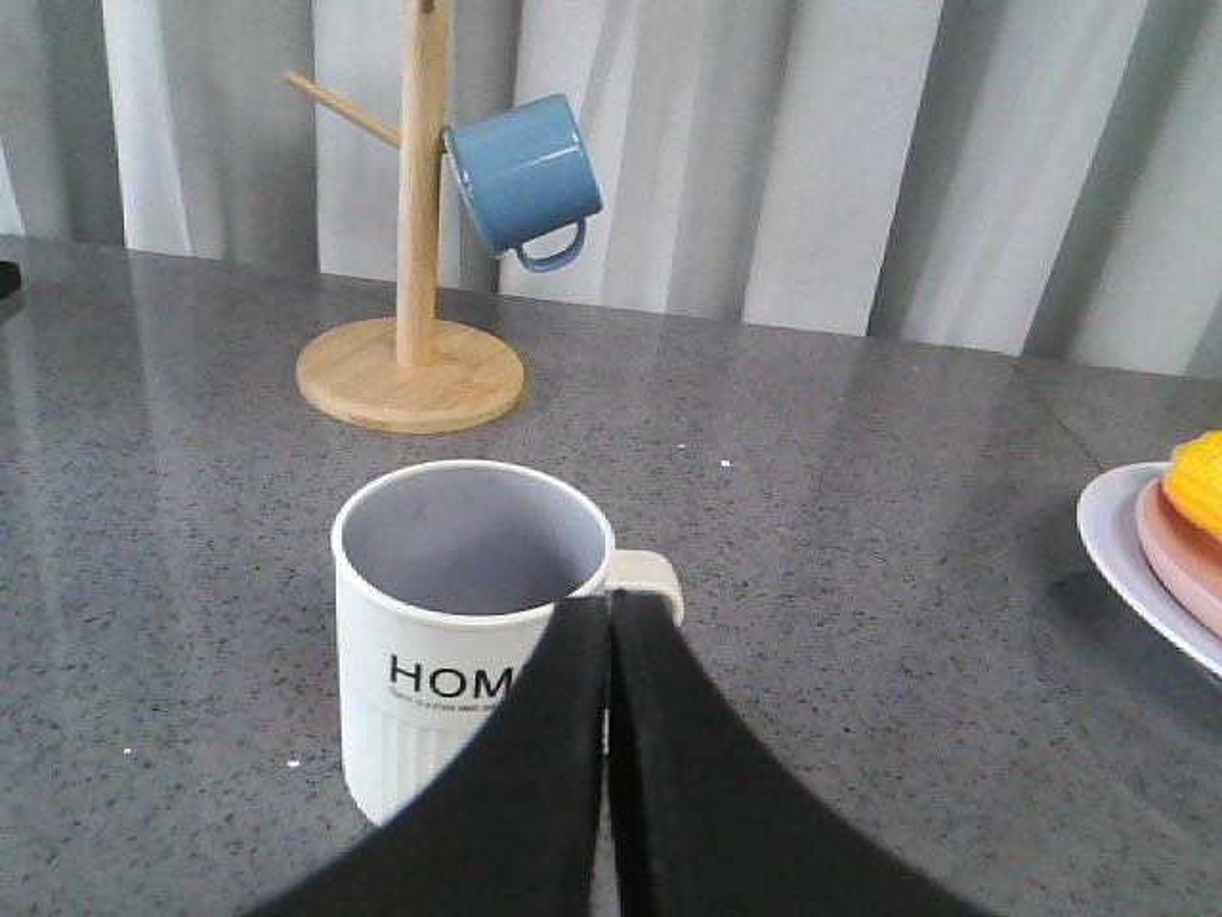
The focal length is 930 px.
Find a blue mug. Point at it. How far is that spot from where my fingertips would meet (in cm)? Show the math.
Where the fingertips would meet: pixel (623, 692), depth ≈ 11.7 cm
Blue mug: pixel (524, 172), depth ≈ 48.0 cm
Forward = object depth - fingertip depth = 48.0 - 11.7 = 36.3 cm
Right of the fingertips ≈ -4.9 cm
Down from the fingertips ≈ -16.8 cm
Total distance = √(forward² + right² + down²) = √(36.3² + (-4.9)² + (-16.8)²) = 40.3 cm
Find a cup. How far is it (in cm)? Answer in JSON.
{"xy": [455, 553], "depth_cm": 32.3}
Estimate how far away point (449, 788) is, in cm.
7.3
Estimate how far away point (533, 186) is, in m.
0.483
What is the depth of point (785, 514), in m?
0.485
